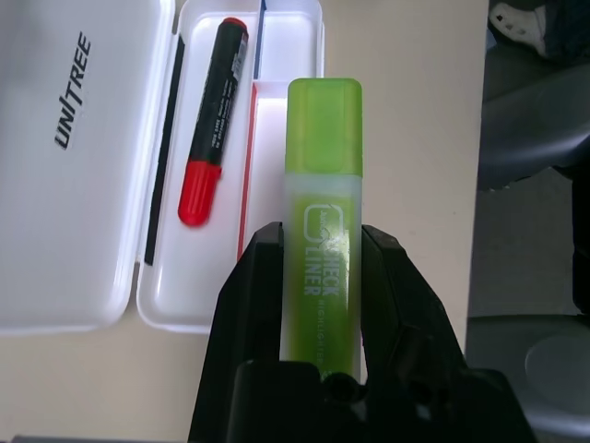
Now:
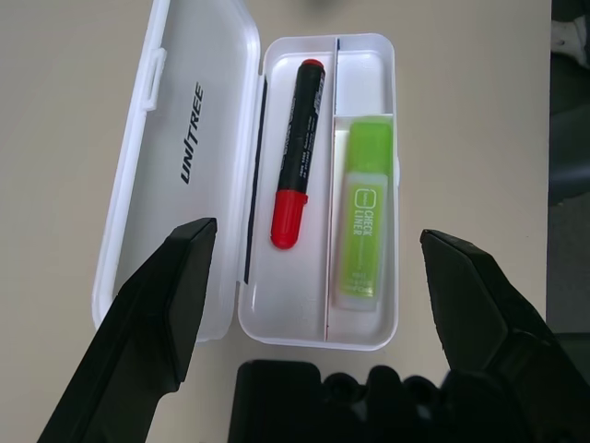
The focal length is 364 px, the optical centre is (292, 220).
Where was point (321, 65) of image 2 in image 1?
[243, 25]
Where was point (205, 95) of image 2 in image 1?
[93, 49]
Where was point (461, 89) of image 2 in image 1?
[394, 55]
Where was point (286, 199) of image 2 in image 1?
[195, 172]
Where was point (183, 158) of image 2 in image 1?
[59, 119]
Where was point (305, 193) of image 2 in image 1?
[219, 165]
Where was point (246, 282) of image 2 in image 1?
[149, 264]
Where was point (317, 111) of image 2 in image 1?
[236, 75]
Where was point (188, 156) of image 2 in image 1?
[67, 117]
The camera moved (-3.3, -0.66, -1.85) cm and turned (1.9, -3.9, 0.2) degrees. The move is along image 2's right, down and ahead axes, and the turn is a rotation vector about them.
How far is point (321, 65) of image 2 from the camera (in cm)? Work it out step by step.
Same point in image 1: (243, 25)
Lens distortion: small
Corrected for the turn = (243, 25) rotated by (-1.9, 3.9, -0.2) degrees = (268, 42)
Parallax in x = 268 − 321 = -53 px
Pixels from centre = 268 − 292 = -24 px
Depth = (focal length × move right − pixels from centre × move ahead) ÷ parallax = (364 × (-3.3) − (-24) × (-1.85)) ÷ (-53) = (-1201.2 − 44.4) ÷ (-53) = -1245.6 ÷ (-53) = 23.5 cm
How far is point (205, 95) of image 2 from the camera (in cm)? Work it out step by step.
Same point in image 1: (93, 49)
Lens distortion: small
Corrected for the turn = (93, 49) rotated by (-1.9, 3.9, -0.2) degrees = (126, 70)
Parallax in x = 126 − 205 = -79 px
Pixels from centre = 126 − 292 = -166 px
Depth = (focal length × move right − pixels from centre × move ahead) ÷ parallax = (364 × (-3.3) − (-166) × (-1.85)) ÷ (-79) = (-1201.2 − 307.1) ÷ (-79) = -1508.3 ÷ (-79) = 19.1 cm
